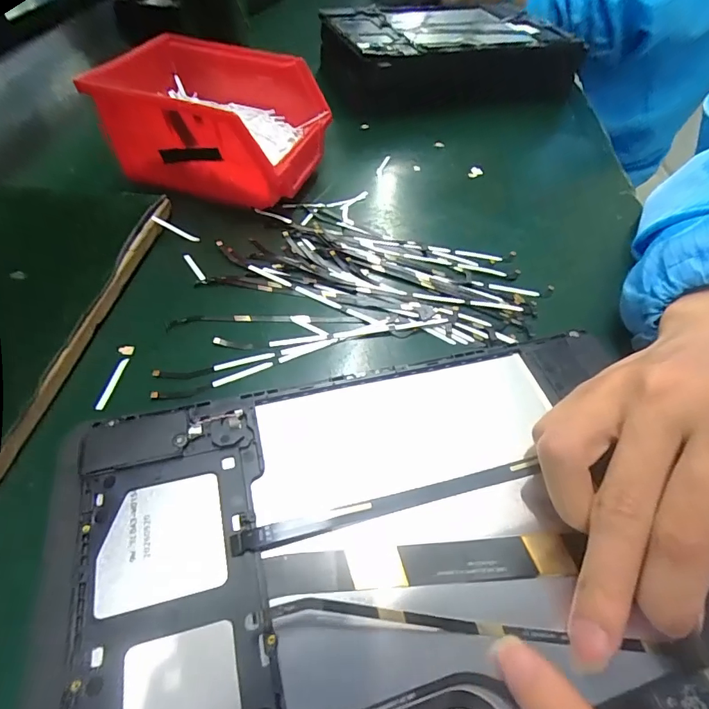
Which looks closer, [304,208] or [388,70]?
[304,208]

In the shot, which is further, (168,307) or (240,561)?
(168,307)

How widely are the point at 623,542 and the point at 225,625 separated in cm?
12.9

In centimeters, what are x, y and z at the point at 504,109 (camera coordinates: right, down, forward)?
(15.0, -24.4, 45.1)

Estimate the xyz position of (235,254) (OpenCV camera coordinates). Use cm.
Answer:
(-7.8, -6.6, 29.8)

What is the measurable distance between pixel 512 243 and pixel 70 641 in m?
0.321

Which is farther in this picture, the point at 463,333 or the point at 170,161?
the point at 170,161

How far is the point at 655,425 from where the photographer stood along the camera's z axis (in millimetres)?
148

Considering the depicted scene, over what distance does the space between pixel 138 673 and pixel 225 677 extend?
0.026 meters

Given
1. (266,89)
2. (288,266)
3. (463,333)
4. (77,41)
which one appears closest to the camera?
(463,333)

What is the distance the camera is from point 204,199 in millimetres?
336

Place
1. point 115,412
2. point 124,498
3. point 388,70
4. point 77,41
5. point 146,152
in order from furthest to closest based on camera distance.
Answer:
point 77,41
point 388,70
point 146,152
point 115,412
point 124,498

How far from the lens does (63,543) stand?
0.157 m

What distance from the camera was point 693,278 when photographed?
21.8cm

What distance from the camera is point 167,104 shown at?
0.284 meters

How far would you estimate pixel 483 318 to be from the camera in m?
0.272

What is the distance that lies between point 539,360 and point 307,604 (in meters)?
0.151

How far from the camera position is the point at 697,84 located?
0.636 m

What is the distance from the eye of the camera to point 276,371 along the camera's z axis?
0.241 meters

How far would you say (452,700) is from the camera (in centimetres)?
13.7

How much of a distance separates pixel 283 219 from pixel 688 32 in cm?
56.8

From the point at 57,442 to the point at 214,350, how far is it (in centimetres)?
8.3

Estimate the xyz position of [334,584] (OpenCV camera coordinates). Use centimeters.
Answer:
(-0.7, 7.9, 15.5)
